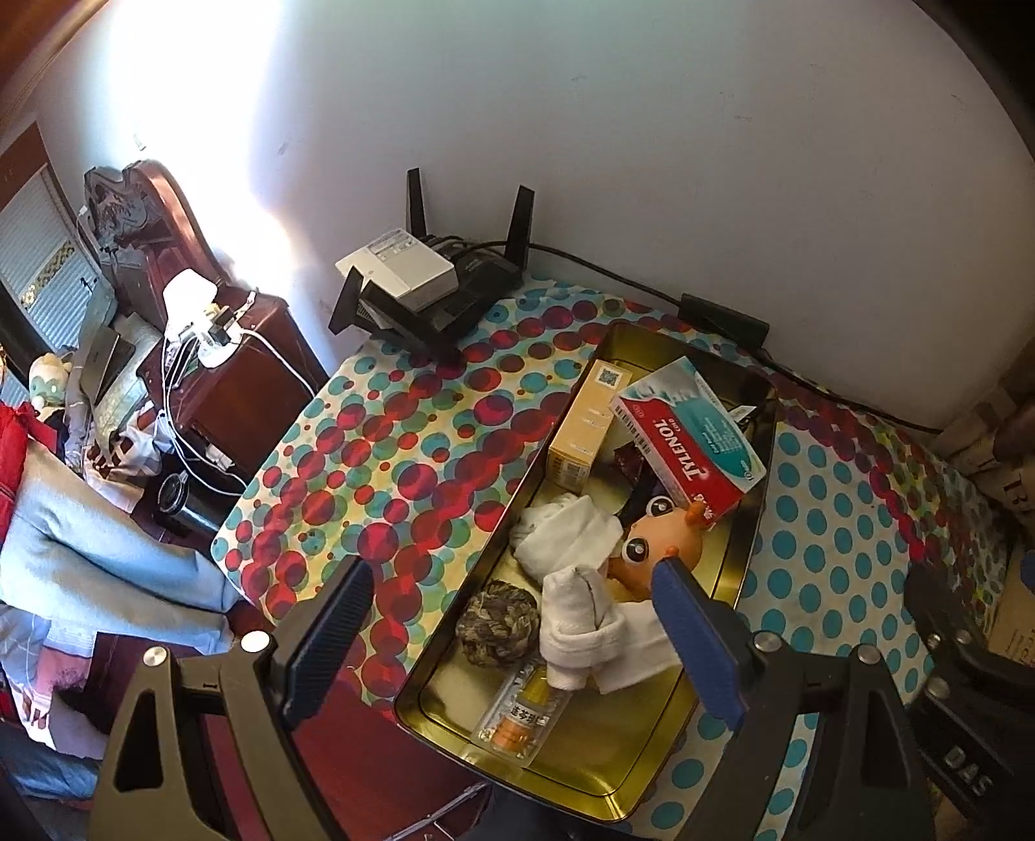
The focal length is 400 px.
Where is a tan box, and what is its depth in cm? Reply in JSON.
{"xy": [576, 442], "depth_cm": 25.5}
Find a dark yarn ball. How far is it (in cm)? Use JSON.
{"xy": [497, 629], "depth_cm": 19.7}
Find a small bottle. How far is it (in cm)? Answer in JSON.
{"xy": [526, 708], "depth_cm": 20.2}
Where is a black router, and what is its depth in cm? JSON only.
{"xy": [486, 275], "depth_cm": 38.7}
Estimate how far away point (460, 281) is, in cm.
37.7
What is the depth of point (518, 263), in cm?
40.0
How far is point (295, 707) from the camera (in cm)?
5.9
